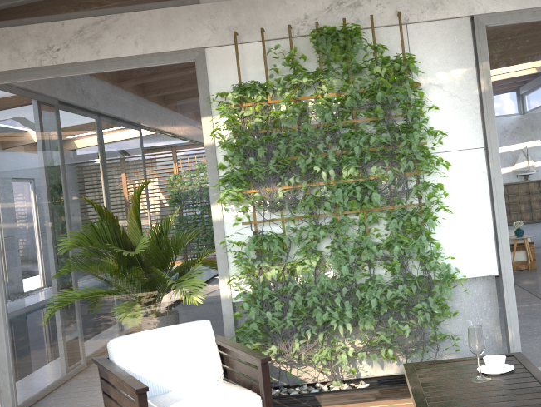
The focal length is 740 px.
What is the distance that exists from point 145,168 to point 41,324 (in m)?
1.42

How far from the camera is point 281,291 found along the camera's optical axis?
5.40 m

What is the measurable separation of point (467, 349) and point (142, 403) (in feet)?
8.62

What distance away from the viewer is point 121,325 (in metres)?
5.65

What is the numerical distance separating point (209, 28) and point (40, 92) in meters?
1.38

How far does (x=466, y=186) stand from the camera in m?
5.33

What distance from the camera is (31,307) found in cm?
573

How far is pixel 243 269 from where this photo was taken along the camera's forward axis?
17.5 ft

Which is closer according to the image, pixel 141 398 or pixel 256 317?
pixel 141 398

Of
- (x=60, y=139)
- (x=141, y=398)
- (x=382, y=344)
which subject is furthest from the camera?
(x=60, y=139)

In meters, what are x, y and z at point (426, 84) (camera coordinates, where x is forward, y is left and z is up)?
(5.35, -1.15, 0.88)

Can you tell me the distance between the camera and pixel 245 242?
210 inches

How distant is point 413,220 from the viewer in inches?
202

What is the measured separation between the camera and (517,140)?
531 cm

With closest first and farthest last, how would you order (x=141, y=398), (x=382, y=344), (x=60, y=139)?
(x=141, y=398), (x=382, y=344), (x=60, y=139)

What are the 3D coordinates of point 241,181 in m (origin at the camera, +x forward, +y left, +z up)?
(5.31, 0.21, 0.16)

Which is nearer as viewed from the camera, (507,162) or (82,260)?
(507,162)

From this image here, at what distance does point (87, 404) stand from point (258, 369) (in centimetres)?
203

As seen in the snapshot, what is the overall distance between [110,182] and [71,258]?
2.12 ft

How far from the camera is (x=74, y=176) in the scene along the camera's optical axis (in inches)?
223

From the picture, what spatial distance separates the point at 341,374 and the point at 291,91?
2070 mm

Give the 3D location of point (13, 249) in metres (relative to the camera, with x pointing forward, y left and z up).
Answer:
(5.73, 1.94, -0.34)
